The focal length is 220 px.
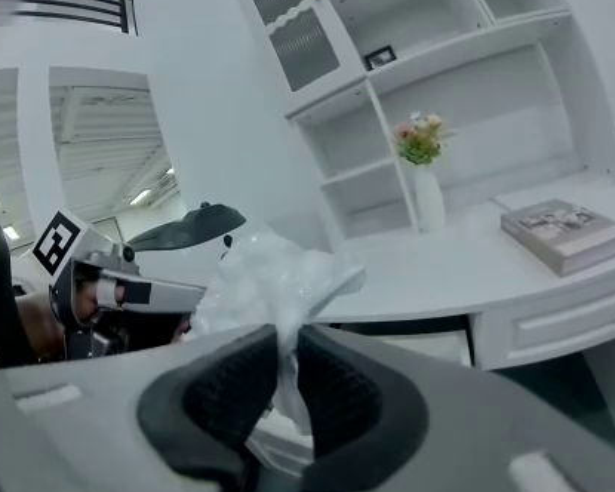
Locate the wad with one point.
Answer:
(266,279)

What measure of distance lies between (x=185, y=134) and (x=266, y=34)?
960mm

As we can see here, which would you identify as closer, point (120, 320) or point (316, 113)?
point (120, 320)

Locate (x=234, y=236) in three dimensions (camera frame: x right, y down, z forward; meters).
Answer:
(-0.313, -0.038, 0.933)

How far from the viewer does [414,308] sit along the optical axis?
0.382m

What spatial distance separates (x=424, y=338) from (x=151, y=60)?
2338mm

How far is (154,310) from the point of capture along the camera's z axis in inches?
6.60

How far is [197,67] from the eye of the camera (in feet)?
3.377

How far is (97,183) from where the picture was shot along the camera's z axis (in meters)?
3.043

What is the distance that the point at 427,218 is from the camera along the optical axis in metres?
0.644

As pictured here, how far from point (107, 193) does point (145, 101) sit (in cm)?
321.5

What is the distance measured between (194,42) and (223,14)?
0.907ft

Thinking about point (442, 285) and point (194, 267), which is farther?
point (194, 267)

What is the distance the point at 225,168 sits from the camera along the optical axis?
1215 mm

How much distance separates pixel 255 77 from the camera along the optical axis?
92.5 centimetres

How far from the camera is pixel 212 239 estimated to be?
825 mm

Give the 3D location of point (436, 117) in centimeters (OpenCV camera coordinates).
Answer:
(37.0, -34.7, 52.3)

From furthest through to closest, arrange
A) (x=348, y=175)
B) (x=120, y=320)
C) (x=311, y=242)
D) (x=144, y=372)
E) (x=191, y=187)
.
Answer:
(x=191, y=187) → (x=311, y=242) → (x=348, y=175) → (x=120, y=320) → (x=144, y=372)
